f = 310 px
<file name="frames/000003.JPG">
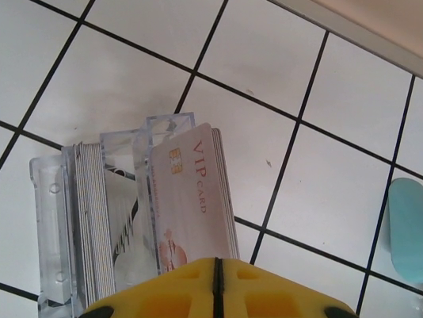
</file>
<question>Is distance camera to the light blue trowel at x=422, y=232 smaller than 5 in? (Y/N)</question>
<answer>N</answer>
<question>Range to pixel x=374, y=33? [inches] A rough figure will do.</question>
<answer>About 12 in</answer>
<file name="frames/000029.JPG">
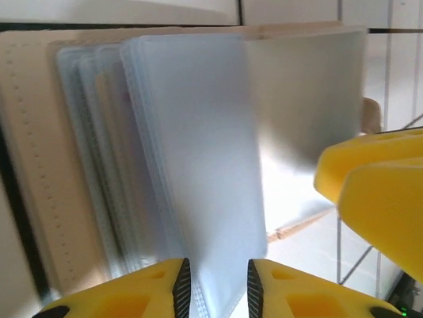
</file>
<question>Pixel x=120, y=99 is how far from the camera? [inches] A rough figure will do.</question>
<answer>About 4 in</answer>
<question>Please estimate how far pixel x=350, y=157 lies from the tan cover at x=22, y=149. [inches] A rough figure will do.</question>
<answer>About 4 in</answer>
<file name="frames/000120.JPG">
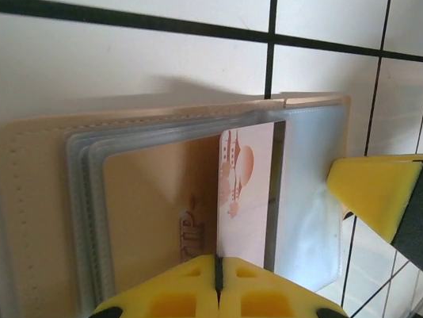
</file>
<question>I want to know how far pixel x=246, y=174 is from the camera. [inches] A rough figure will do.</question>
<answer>About 4 in</answer>
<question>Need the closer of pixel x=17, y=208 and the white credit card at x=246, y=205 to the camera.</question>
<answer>Pixel x=17, y=208</answer>
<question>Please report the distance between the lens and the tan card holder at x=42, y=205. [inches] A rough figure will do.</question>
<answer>About 3 in</answer>
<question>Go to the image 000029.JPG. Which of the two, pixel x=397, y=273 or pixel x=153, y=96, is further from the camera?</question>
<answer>Pixel x=397, y=273</answer>
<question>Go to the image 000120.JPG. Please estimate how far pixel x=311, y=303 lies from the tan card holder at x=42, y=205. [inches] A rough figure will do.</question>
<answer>About 3 in</answer>
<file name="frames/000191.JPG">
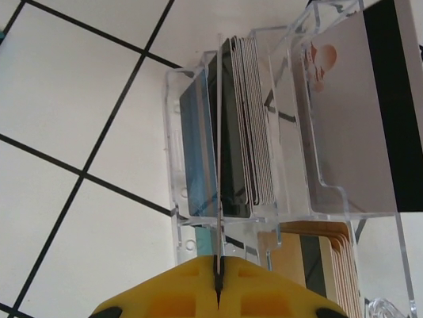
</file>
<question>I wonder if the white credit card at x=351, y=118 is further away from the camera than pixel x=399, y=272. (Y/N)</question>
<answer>N</answer>
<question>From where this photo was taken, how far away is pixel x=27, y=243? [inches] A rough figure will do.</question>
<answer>About 8 in</answer>
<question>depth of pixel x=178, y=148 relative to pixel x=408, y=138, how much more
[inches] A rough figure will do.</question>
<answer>About 4 in</answer>
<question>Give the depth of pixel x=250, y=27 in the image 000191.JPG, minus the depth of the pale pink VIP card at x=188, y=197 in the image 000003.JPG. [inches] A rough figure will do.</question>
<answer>4 in</answer>
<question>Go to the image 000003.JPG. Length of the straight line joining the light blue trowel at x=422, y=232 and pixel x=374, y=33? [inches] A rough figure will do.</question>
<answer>About 8 in</answer>
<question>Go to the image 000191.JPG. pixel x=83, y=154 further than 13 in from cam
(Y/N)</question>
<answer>N</answer>
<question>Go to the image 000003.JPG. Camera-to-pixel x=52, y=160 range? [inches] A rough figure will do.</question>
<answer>About 9 in</answer>
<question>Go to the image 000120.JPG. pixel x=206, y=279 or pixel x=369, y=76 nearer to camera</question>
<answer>Pixel x=206, y=279</answer>
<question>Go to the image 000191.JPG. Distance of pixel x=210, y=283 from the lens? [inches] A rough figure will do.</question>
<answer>About 3 in</answer>
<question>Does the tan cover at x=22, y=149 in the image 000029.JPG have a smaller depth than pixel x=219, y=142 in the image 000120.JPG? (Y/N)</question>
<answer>Y</answer>
